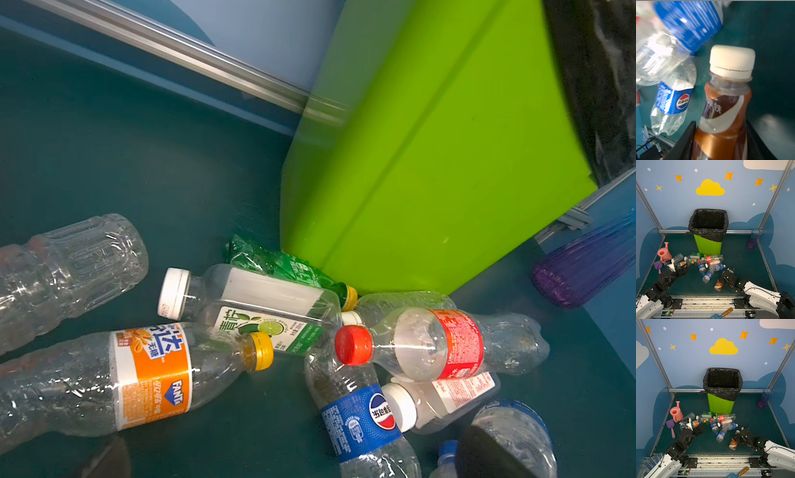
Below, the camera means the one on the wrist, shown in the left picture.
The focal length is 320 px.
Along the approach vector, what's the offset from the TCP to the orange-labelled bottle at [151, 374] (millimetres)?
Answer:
93 mm ahead.
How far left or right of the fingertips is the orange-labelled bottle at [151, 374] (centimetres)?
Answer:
Something like 8.3 cm to the left.
